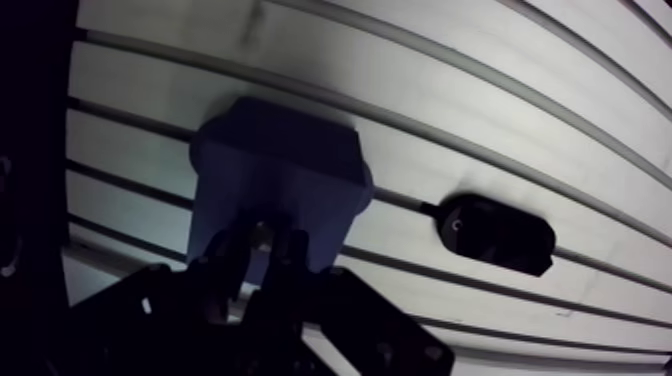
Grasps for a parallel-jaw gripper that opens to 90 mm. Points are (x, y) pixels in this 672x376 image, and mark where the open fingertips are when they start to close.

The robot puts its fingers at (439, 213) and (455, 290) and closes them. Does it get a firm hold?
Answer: No

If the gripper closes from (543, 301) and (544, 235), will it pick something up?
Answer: No

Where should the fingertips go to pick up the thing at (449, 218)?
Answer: [[493, 271], [509, 198]]

